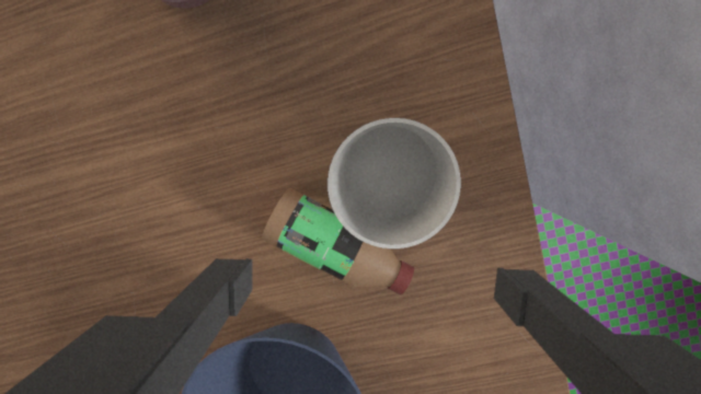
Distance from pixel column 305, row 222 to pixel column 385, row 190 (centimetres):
8.8
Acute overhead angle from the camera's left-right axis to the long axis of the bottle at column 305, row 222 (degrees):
27
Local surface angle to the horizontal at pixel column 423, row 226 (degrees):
89
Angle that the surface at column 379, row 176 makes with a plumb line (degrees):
90
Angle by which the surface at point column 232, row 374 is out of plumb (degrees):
22
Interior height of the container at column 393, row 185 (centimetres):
8.1
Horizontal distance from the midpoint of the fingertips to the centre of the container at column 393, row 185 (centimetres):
1.8
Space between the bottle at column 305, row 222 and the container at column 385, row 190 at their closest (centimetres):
0.5
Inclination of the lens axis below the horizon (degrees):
79
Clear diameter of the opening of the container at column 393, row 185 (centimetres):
9.4
